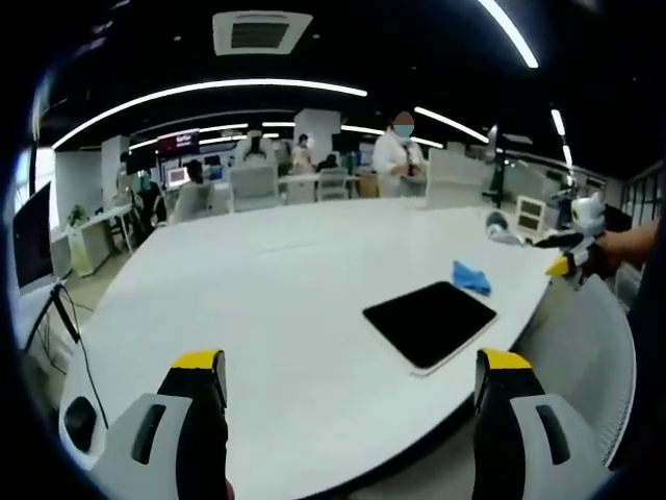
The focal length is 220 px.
Give me the depth of the surface at column 267, row 124.
~5.160 m

how far away is the surface at column 364, row 425 from the camera in this shot
~0.187 m

What's the z-distance of the surface at column 325, row 209 from the camera?
~1.122 m

If I'm looking through this camera, how far away is the surface at column 326, row 278?
~0.484 m

